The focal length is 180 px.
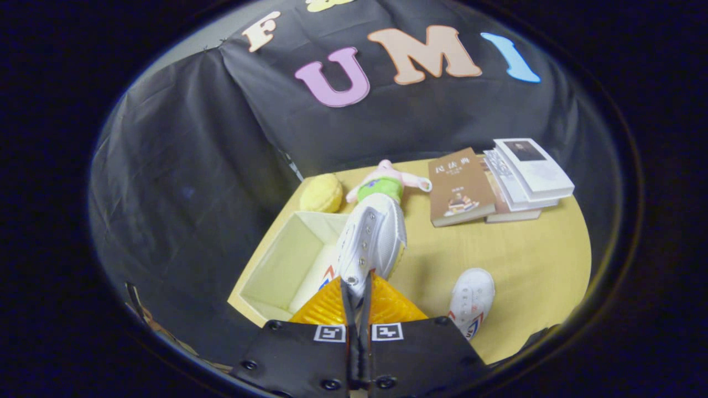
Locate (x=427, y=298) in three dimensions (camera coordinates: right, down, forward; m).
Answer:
(0.148, 0.227, 0.321)

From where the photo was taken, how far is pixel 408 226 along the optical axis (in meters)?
0.473

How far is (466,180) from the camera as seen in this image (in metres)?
0.428

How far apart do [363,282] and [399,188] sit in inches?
15.71

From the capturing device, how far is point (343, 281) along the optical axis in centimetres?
12.5

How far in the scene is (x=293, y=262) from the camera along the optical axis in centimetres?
43.0

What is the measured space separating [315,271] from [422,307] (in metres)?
0.317

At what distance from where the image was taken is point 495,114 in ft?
1.556

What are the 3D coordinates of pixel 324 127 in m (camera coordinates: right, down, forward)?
(-0.163, -0.434, 0.793)

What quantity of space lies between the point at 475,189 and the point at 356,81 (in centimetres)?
64.1

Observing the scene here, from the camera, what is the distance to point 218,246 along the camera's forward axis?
25.72 inches

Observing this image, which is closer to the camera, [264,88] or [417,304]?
[417,304]

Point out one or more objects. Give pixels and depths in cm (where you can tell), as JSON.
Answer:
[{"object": "bench", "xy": [525, 260]}, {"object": "open box", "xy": [279, 265], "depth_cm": 38.7}, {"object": "plush toy", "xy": [387, 185], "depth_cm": 47.9}, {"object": "white shoe", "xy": [369, 241]}]

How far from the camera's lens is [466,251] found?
0.355m

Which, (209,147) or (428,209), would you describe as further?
(209,147)

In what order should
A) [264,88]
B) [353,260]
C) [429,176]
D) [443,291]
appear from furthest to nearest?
[264,88] → [429,176] → [443,291] → [353,260]

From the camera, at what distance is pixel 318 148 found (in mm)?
901

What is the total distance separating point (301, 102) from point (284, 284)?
0.856m
